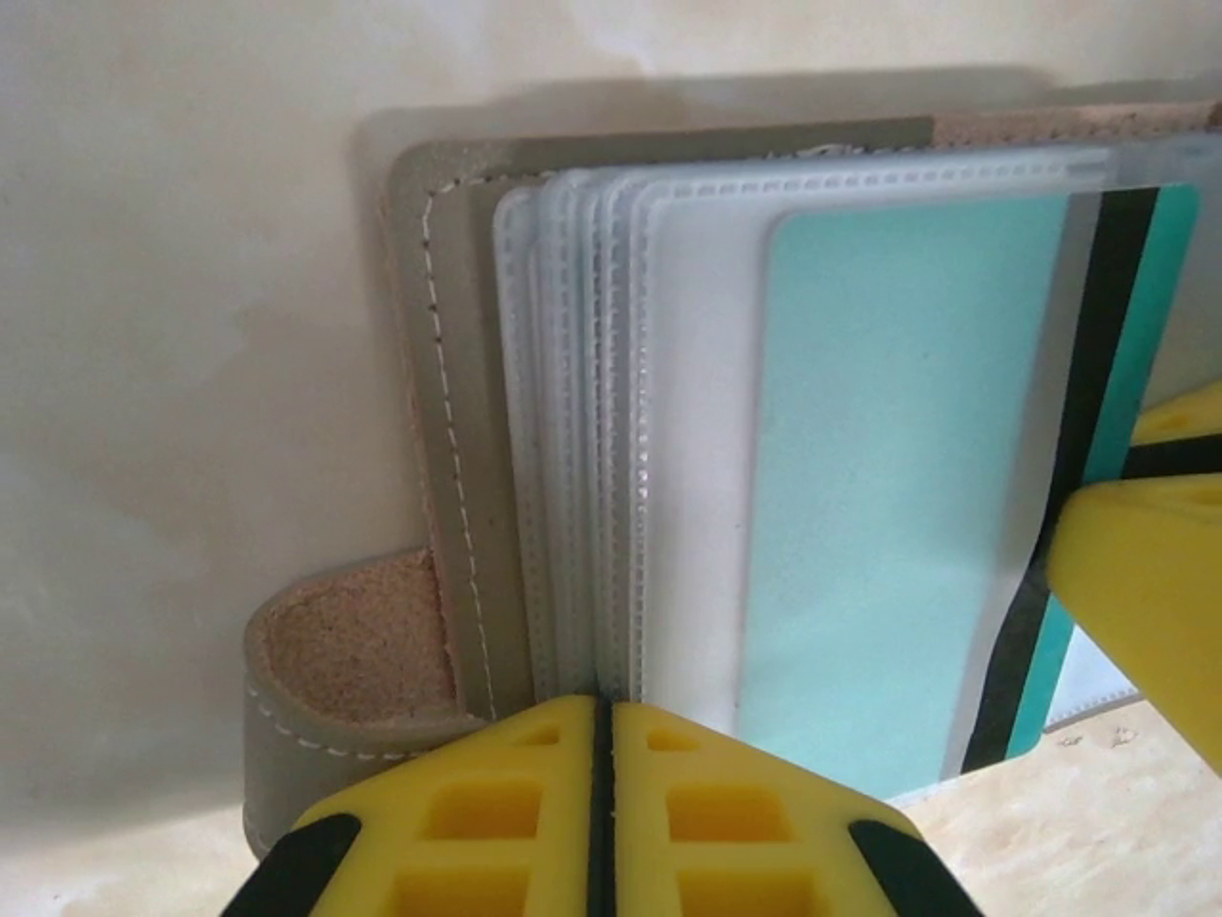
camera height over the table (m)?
0.076 m
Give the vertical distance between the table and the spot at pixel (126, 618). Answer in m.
0.000 m
